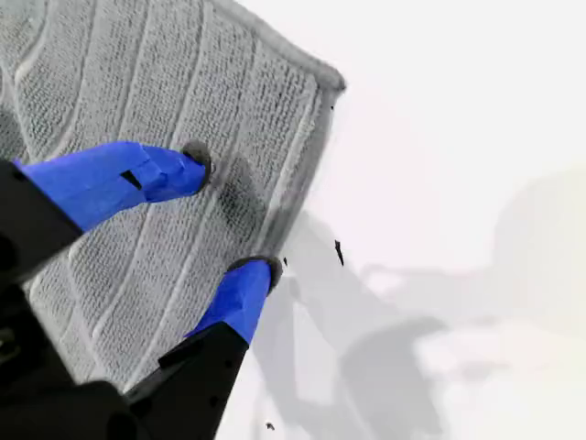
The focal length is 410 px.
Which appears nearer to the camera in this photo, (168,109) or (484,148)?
(484,148)

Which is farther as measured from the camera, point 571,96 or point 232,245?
point 232,245

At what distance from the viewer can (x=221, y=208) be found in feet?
0.595

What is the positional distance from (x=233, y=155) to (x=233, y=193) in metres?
0.016

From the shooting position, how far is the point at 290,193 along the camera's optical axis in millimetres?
165

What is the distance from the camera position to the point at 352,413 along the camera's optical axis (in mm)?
173

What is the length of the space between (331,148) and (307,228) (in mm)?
34

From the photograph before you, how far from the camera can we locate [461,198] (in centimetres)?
13.9

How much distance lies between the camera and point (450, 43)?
0.432 feet

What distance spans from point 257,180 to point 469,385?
0.111 metres

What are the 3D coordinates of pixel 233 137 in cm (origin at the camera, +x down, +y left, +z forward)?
(-3.4, 2.6, 17.1)

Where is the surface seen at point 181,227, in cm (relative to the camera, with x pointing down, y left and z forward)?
(0.4, 5.3, 19.1)

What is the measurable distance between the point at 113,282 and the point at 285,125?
12.7cm

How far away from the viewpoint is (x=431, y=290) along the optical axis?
0.488 feet

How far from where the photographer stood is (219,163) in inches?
6.94

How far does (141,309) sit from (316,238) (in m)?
0.101

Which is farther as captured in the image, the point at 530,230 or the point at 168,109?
the point at 168,109

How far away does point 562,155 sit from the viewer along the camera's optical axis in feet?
0.406

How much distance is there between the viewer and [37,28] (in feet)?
0.677

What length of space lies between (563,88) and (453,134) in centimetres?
3.2

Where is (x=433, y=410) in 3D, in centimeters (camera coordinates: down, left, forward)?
(7.2, -5.2, 15.6)
